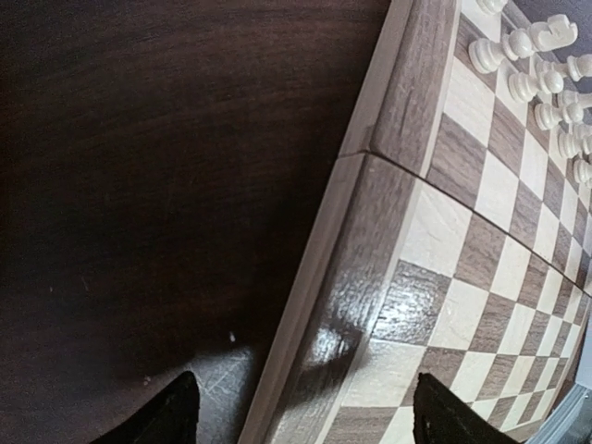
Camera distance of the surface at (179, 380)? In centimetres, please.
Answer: 8.3 cm
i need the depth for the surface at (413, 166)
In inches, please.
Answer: 4.1 in
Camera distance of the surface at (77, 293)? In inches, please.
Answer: 3.5 in
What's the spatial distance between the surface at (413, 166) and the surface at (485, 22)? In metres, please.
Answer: 0.098 m
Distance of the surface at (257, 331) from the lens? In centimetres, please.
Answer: 11.6 cm
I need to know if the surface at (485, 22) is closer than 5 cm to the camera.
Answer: nope
